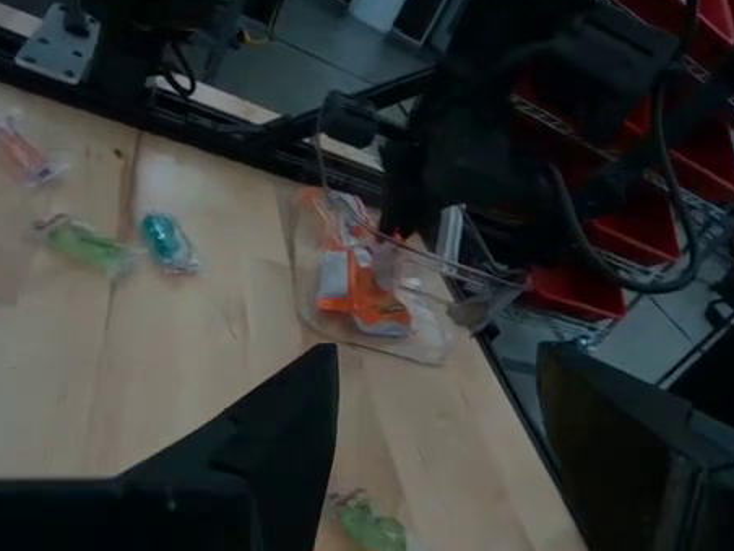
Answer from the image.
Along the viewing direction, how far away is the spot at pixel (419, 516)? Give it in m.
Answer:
Approx. 0.326 m.
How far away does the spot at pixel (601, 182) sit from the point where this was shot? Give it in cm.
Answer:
Approx. 69.2 cm.
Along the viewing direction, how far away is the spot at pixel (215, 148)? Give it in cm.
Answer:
Approx. 55.2 cm.
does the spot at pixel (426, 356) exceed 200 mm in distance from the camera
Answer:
Yep.
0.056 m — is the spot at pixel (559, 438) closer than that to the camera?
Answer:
Nope.
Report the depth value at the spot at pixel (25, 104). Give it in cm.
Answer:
Approx. 45.7 cm.
